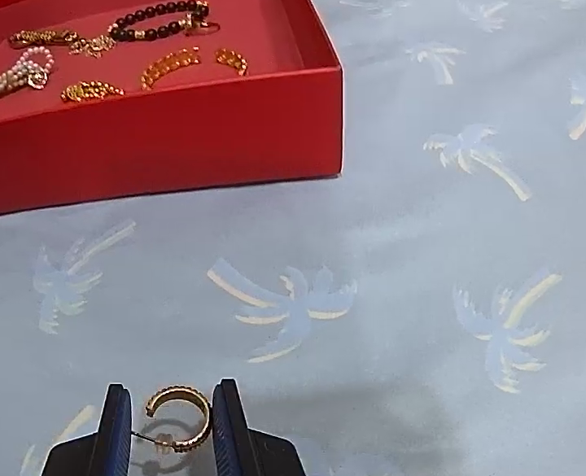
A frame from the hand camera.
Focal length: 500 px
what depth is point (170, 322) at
0.164 m.
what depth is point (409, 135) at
0.231 m.
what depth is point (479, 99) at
0.251 m.
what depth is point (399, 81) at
0.263 m.
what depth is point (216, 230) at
0.192 m.
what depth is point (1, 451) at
0.130 m.
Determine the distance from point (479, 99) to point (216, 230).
0.161 m.
